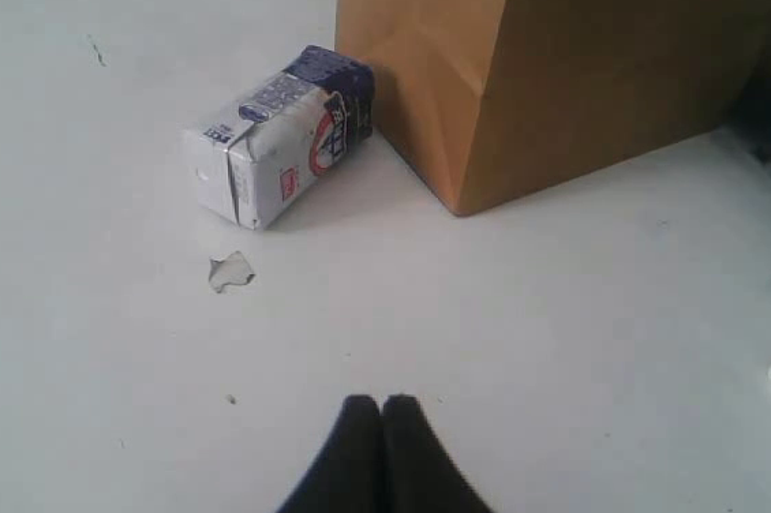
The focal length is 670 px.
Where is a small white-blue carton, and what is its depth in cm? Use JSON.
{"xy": [277, 154], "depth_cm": 30.6}
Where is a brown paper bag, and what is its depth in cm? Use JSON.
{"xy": [577, 63], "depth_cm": 30.4}
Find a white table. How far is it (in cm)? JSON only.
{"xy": [592, 405], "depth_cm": 27.2}
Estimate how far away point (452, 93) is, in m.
0.311
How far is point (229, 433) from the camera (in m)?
0.251
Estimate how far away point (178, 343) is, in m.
0.279
